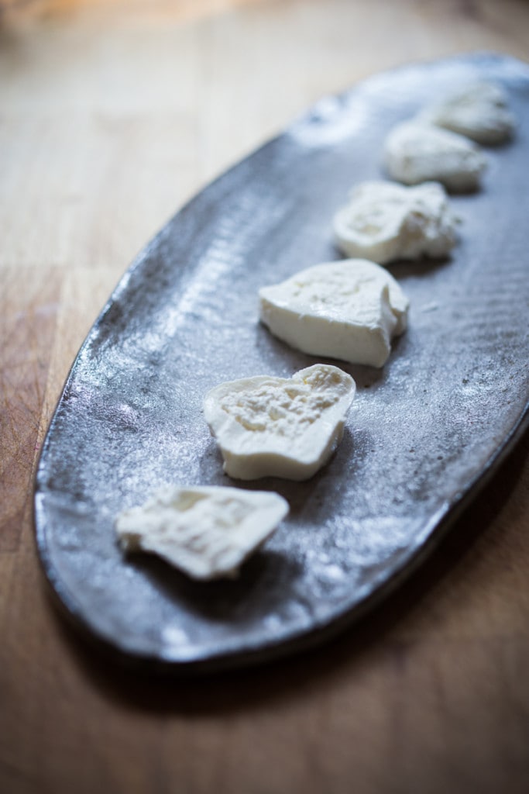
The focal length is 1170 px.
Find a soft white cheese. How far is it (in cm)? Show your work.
Position in the image: (201, 527)
Endpoints: (118, 533), (286, 515)
Apparent size = sqrt((286 - 118)^2 + (533 - 515)^2) = 169 px
Physical size: about 4.8 cm
Distance = focal length * physical size / apparent size = 1170 * 4.8 / 169 = 33.2 cm
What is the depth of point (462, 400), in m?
0.39
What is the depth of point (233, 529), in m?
0.33
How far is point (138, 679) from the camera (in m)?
0.31
